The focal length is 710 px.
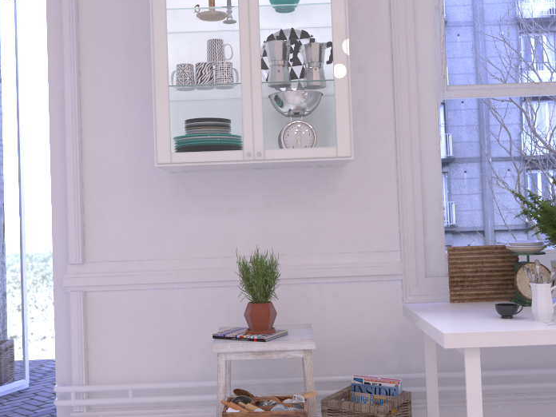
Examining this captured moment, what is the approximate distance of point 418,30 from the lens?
335cm

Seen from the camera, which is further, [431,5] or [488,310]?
[431,5]

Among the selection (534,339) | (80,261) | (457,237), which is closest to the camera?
(534,339)

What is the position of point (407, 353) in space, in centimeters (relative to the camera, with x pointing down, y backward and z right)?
(67, -331, 60)

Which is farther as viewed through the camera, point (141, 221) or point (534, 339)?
point (141, 221)

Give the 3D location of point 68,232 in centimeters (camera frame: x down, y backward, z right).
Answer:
(11, -329, -98)

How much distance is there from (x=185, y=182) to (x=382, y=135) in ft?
3.10

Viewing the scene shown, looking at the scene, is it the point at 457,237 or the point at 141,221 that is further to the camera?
the point at 457,237

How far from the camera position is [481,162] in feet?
21.9

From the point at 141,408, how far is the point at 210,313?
0.54 meters

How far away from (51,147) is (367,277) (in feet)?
5.28

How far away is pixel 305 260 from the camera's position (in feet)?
10.8

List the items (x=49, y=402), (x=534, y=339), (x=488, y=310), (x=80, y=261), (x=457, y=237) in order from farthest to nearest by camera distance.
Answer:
(x=457, y=237) → (x=49, y=402) → (x=80, y=261) → (x=488, y=310) → (x=534, y=339)

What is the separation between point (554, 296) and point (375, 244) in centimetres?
86

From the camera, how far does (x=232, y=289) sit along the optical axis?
3306 mm

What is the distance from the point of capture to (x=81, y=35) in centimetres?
331

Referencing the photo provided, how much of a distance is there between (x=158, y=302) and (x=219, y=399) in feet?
2.38

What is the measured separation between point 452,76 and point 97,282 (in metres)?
1.97

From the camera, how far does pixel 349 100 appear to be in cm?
293

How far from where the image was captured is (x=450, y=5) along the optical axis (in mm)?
3468

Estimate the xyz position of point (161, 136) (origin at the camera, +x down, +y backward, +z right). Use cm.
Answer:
(-30, -291, -48)

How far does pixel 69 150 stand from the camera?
3287 mm

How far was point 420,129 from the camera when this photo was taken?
335 cm
